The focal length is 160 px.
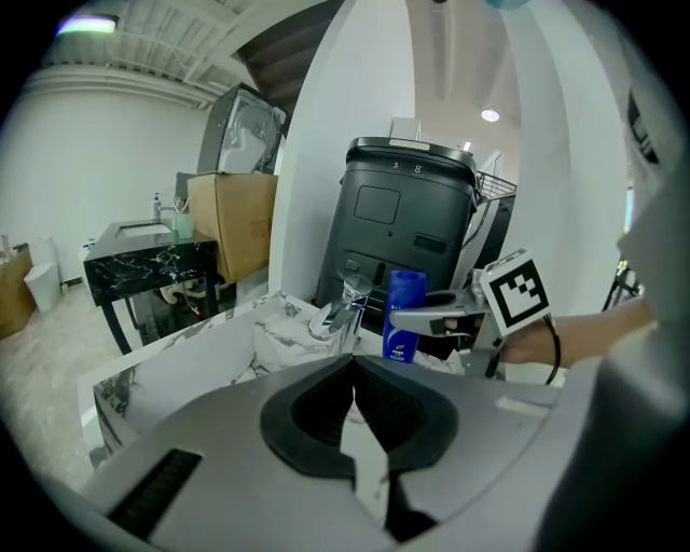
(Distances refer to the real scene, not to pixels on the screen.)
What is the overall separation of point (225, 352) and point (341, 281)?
49.0cm

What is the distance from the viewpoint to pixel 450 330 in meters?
0.172

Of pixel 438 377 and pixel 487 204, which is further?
pixel 487 204

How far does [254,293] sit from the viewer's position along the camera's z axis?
1.006m

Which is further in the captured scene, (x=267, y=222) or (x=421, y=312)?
(x=267, y=222)

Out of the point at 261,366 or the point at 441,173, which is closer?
the point at 261,366

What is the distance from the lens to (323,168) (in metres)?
0.708

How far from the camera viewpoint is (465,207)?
0.493m

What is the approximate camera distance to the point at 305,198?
0.686 m

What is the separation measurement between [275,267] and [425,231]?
2.154 ft

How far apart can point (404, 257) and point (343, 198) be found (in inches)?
13.35

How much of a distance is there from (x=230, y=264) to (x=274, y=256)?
7.92 inches

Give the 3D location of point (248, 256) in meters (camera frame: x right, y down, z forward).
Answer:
(-0.455, -0.085, 0.679)

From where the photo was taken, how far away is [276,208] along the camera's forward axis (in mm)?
655

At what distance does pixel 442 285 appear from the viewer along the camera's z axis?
573mm

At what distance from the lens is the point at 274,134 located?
3.836ft

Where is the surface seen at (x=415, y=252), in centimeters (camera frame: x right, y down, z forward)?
(24.3, -7.8, 55.4)

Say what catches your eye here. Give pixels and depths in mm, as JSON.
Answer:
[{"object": "faucet", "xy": [336, 307], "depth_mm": 232}]
